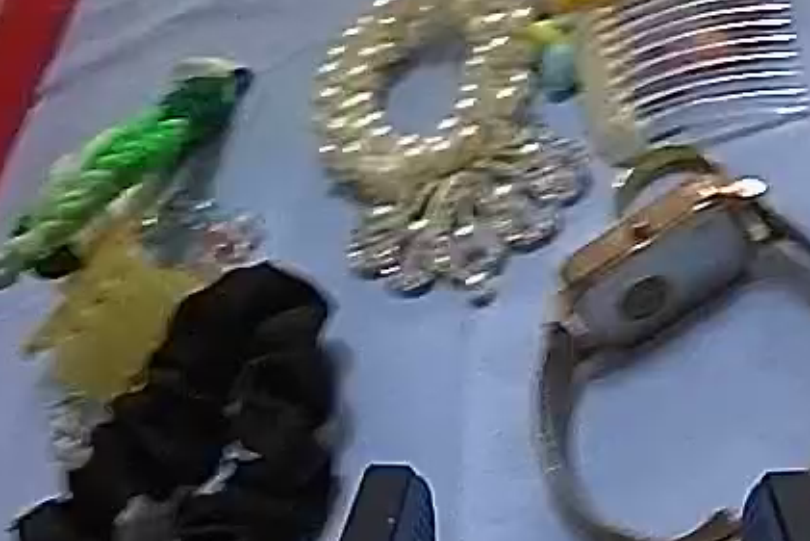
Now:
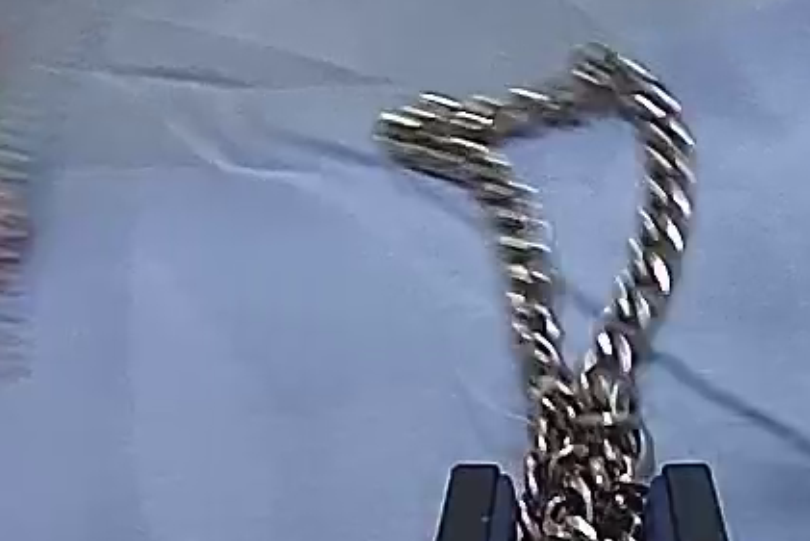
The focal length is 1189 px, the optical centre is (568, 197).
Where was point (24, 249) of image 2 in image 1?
[788, 25]
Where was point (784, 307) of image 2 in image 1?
out of view
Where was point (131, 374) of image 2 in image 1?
out of view
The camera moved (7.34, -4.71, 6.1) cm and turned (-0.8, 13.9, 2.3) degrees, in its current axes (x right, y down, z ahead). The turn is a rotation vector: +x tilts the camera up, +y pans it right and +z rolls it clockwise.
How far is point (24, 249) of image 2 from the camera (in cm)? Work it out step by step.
In image 1: (788, 25)
Lens distortion: too large to triangulate
Estimated depth: about 17.9 cm
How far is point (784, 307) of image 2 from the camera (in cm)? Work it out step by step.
In image 1: out of view, so can't triangulate
Estimated depth: about 14.0 cm
